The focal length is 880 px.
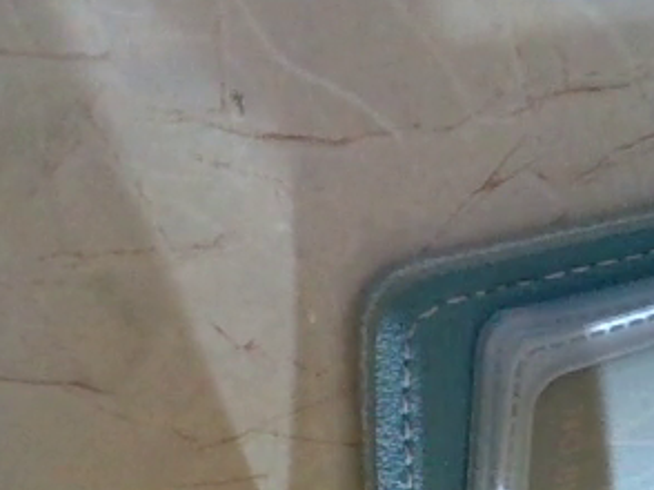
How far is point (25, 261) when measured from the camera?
0.065 m

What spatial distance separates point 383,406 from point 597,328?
2.0 cm

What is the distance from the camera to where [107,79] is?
0.062 meters

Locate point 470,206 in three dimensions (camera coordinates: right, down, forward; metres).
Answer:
(0.013, -0.003, 0.079)

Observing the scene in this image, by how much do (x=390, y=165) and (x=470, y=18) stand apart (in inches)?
0.52

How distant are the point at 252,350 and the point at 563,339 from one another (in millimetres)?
28

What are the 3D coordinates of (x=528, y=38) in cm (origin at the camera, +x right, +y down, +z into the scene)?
(1.7, -1.7, 7.4)

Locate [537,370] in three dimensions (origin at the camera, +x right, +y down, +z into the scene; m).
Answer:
(0.019, 0.011, 0.078)

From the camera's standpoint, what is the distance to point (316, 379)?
80 mm

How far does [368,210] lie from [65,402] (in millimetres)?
30

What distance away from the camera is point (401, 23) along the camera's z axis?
69mm

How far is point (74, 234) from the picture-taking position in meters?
0.065

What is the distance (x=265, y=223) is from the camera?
0.234 feet

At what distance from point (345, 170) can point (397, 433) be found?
0.026 m

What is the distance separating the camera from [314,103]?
0.069 m

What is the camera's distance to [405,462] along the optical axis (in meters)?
0.082

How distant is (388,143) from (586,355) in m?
0.027

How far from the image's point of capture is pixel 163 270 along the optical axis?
0.228 feet
